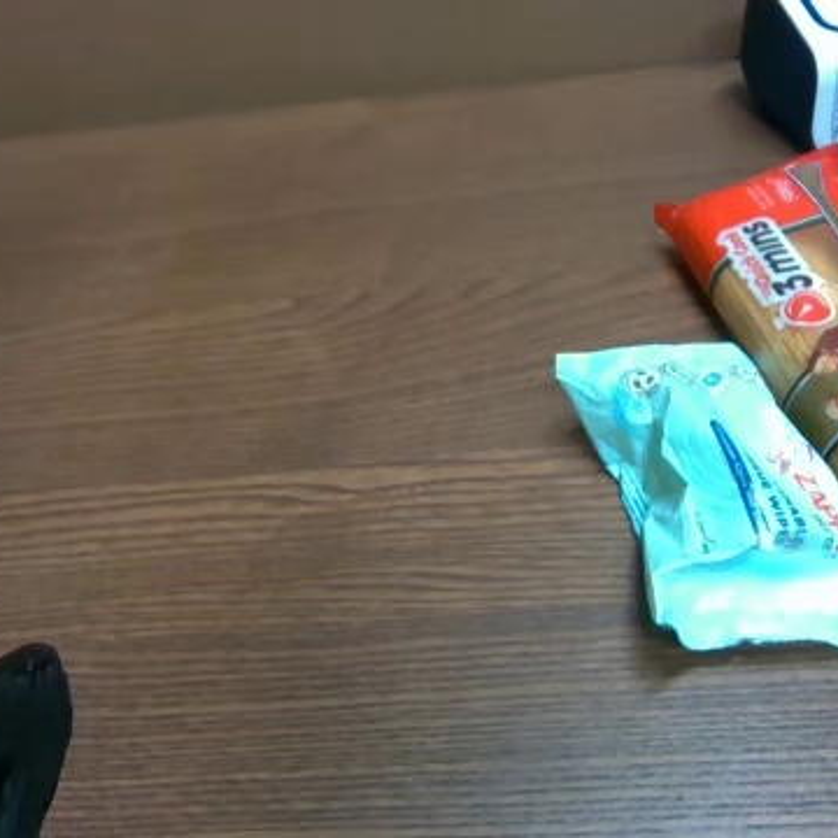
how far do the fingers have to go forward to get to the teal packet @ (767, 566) Still 120mm.
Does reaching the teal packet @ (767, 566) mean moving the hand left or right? I'd say right.
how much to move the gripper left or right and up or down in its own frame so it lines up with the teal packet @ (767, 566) Shift 98mm right and 71mm down.
